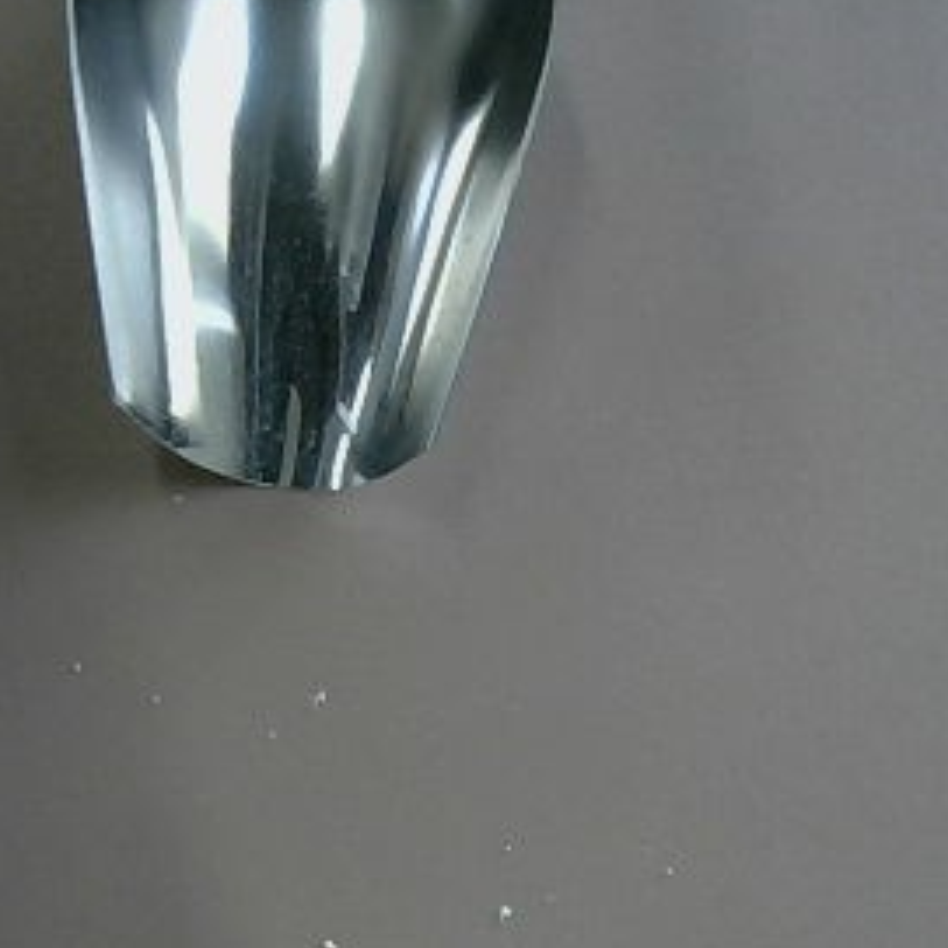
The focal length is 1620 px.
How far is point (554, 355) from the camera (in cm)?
36.1
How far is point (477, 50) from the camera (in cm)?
33.3
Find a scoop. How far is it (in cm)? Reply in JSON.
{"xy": [313, 110], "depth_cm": 33.4}
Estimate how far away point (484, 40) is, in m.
0.33
